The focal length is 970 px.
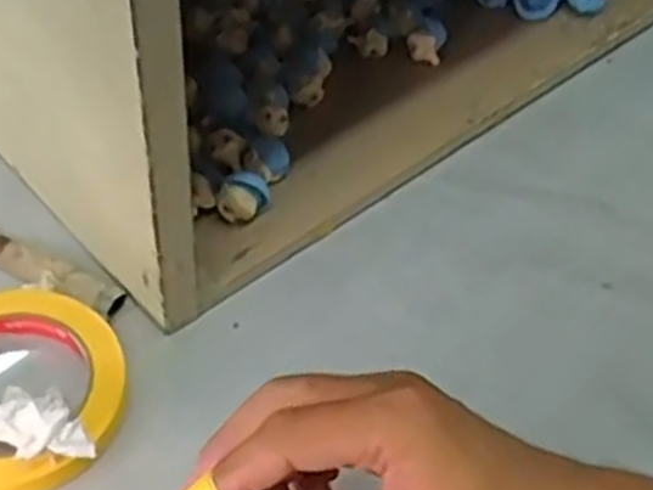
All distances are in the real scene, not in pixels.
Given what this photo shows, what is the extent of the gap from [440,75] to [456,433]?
1.084 ft

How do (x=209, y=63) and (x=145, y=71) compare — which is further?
(x=209, y=63)

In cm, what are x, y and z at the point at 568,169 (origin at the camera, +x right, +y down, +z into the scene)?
(14.5, -4.5, 58.6)

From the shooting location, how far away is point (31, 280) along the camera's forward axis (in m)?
0.509

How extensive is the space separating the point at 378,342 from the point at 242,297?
76mm

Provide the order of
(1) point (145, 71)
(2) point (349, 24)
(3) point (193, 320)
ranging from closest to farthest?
(1) point (145, 71)
(3) point (193, 320)
(2) point (349, 24)

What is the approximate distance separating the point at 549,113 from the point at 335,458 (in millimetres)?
342

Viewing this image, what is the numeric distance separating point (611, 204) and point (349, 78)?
176 mm

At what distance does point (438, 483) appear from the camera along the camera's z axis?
33.1 centimetres

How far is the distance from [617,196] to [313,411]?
0.310 metres

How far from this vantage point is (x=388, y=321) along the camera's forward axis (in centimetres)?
51.5

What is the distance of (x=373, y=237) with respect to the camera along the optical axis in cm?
53.2

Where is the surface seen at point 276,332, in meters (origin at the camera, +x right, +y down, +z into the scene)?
(-0.026, 0.045, 0.504)

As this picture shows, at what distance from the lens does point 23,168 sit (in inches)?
22.04

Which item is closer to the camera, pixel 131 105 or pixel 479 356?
pixel 131 105

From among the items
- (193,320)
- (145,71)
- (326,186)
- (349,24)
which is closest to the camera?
(145,71)

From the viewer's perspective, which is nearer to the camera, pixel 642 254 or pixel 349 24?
pixel 642 254

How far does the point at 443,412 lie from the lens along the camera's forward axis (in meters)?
0.348

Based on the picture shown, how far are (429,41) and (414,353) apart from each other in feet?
0.710

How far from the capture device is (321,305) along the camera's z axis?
0.516 m

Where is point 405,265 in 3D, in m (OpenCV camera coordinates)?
(0.043, 0.011, 0.526)

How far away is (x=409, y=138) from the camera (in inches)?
23.40

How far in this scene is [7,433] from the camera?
42.6 centimetres
